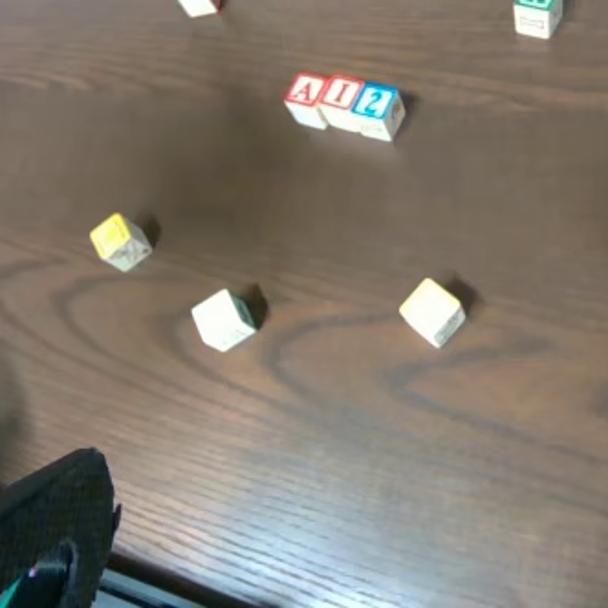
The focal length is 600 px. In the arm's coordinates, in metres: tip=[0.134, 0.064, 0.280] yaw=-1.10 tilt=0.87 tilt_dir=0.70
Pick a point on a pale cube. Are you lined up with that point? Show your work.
Pale cube: at (123, 244)
Spot straight below the gripper: (520, 521)
Offset right in the image ~ -0.293 m
Offset up in the image ~ 0.203 m
Image right, in the arm's axes = (cos(yaw), sin(yaw)) = (cos(-1.10), sin(-1.10)) = (0.454, -0.891)
Image up, in the arm's axes = (-sin(yaw), cos(yaw)) = (0.891, 0.454)
Move = offset right * image right + offset up * image up = -0.293 * (0.454, -0.891) + 0.203 * (0.891, 0.454) = (0.048, 0.353) m
Goal = tip + move = (0.134, 0.064) + (0.048, 0.353) = (0.182, 0.417) m
Distance to move = sqrt(0.048**2 + 0.353**2) = 0.356 m
Lined up (within 0.02 m)? 0.356 >= 0.02, so no
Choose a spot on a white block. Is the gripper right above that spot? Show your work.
White block: at (224, 323)
Spot straight below the gripper: (520, 521)
Offset right in the image ~ -0.194 m
Offset up in the image ~ 0.129 m
Image right, in the arm's axes = (cos(yaw), sin(yaw)) = (cos(-1.10), sin(-1.10)) = (0.454, -0.891)
Image up, in the arm's axes = (-sin(yaw), cos(yaw)) = (0.891, 0.454)
Move = offset right * image right + offset up * image up = -0.194 * (0.454, -0.891) + 0.129 * (0.891, 0.454) = (0.027, 0.231) m
Goal = tip + move = (0.134, 0.064) + (0.027, 0.231) = (0.161, 0.295) m
Distance to move = sqrt(0.027**2 + 0.231**2) = 0.233 m
Lined up (within 0.02 m)? 0.233 >= 0.02, so no
